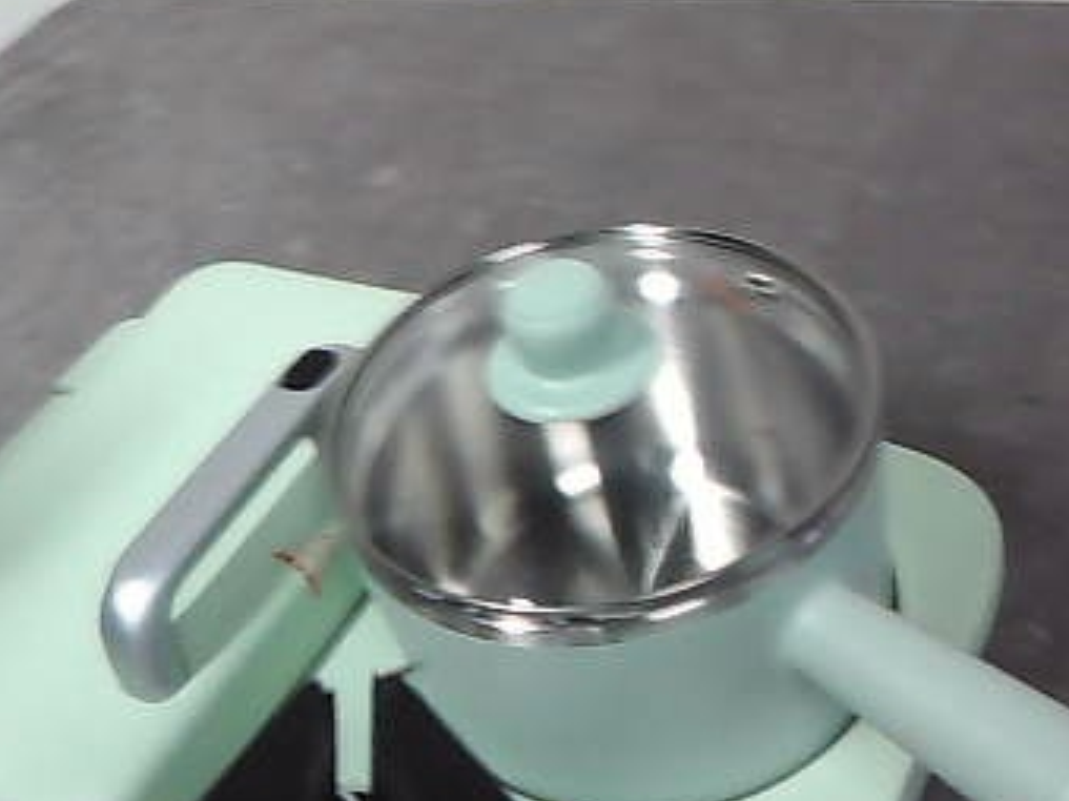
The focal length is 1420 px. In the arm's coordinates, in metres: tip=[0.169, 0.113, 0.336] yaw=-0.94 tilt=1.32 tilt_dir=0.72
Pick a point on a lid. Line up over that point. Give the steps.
Lid: at (607, 427)
Going straight down, the gripper lands: below the image
Error right in the image ≈ 0.020 m
Error up in the image ≈ 0.228 m
Image right, in the arm's axes = (cos(yaw), sin(yaw)) = (cos(-0.94), sin(-0.94)) = (0.590, -0.808)
Image up, in the arm's axes = (-sin(yaw), cos(yaw)) = (0.808, 0.590)
Move = error right · image right + error up · image up = 0.020 · (0.590, -0.808) + 0.228 · (0.808, 0.590) = (0.196, 0.118) m
Goal = tip + move = (0.169, 0.113) + (0.196, 0.118) = (0.365, 0.231) m
Length of the move = √(0.196² + 0.118²) = 0.229 m
Lined up before moving (within 0.02 m)? 0.229 ≥ 0.02, so no
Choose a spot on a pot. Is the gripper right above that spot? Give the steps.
Pot: at (654, 679)
Going straight down, the gripper lands: below the image
Error right in the image ≈ 0.016 m
Error up in the image ≈ 0.166 m
Image right, in the arm's axes = (cos(yaw), sin(yaw)) = (cos(-0.94), sin(-0.94)) = (0.590, -0.808)
Image up, in the arm's axes = (-sin(yaw), cos(yaw)) = (0.808, 0.590)
Move = error right · image right + error up · image up = 0.016 · (0.590, -0.808) + 0.166 · (0.808, 0.590) = (0.144, 0.085) m
Goal = tip + move = (0.169, 0.113) + (0.144, 0.085) = (0.313, 0.198) m
Length of the move = √(0.144² + 0.085²) = 0.167 m
Lined up (within 0.02 m)? 0.167 ≥ 0.02, so no
